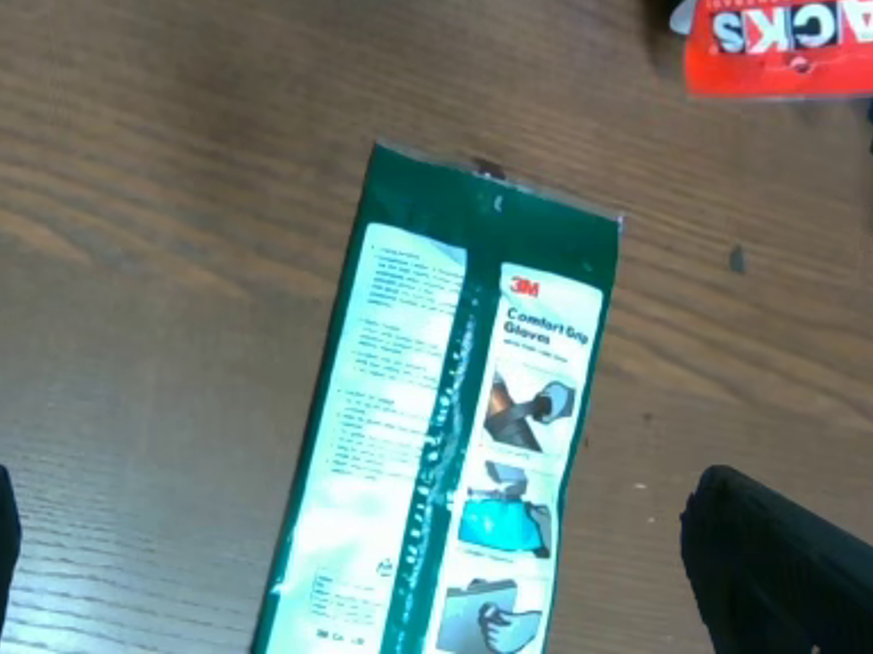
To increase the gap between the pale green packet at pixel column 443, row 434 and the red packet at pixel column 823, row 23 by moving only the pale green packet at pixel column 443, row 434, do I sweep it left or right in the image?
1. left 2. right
1.
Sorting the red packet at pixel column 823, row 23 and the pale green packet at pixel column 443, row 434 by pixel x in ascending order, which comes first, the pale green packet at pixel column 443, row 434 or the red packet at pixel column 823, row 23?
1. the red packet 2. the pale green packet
2.
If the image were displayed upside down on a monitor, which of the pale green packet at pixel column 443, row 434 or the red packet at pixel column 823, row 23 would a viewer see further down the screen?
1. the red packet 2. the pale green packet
1.
